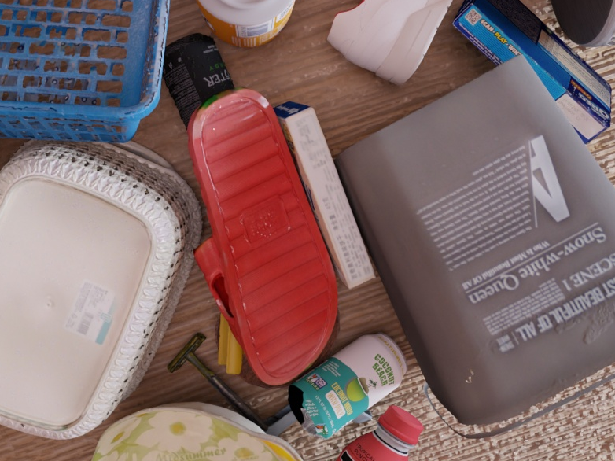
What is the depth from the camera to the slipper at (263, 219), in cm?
58.9
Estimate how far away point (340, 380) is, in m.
0.605
